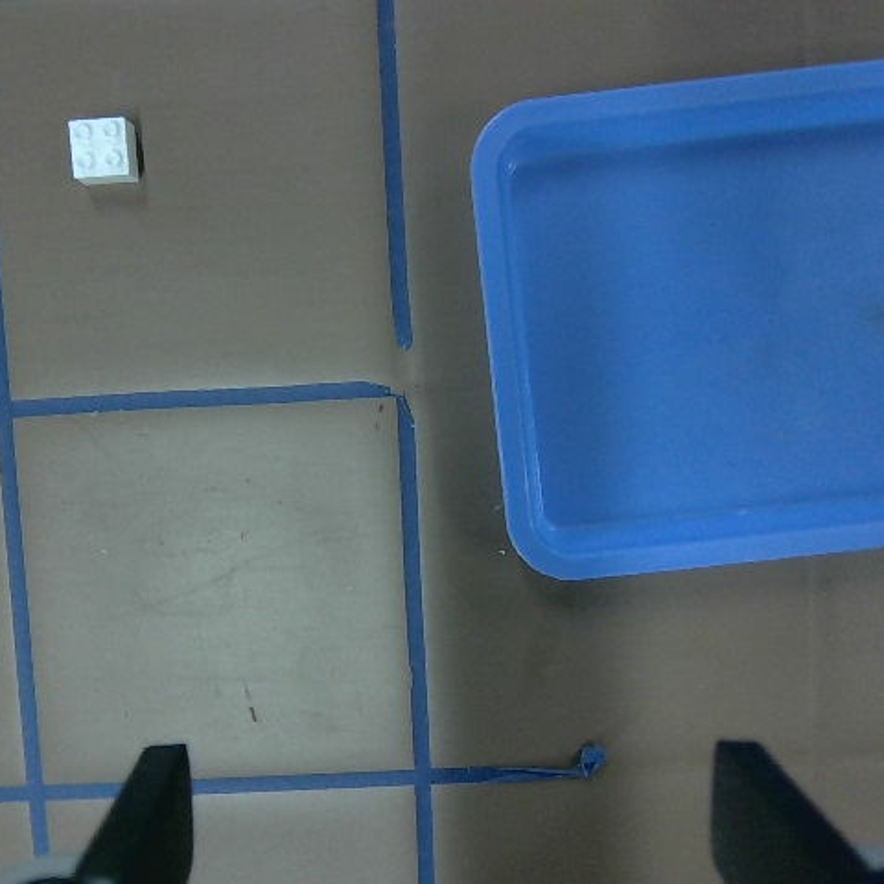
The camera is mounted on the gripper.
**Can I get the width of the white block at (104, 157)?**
About 3.6 cm, judging by the image.

